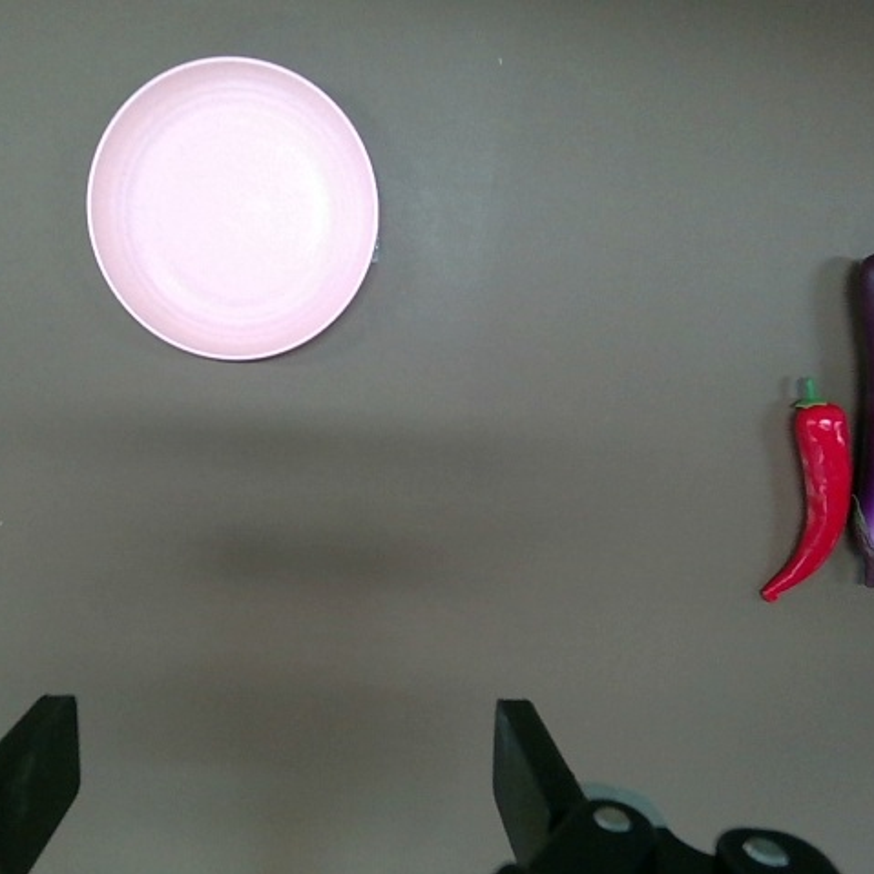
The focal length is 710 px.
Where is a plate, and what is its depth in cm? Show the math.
Position in the image: (232, 187)
Edges: (232, 57), (232, 358)
Size in the image = 358 − 57 = 301 px
Physical size ≈ 20.0 cm
Distance = focal length × physical size / size in the image = 710 × 20.0 / 301 = 47.2 cm
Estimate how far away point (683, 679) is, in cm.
56.2
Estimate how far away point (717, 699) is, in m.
0.56
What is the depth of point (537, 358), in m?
0.52
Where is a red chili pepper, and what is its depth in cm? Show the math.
Position in the image: (821, 424)
Edges: (799, 582), (832, 405)
Size in the image = √((832 − 799)² + (582 − 405)²) = 180 px
Physical size ≈ 13.7 cm
Distance = focal length × physical size / size in the image = 710 × 13.7 / 180 = 54.0 cm
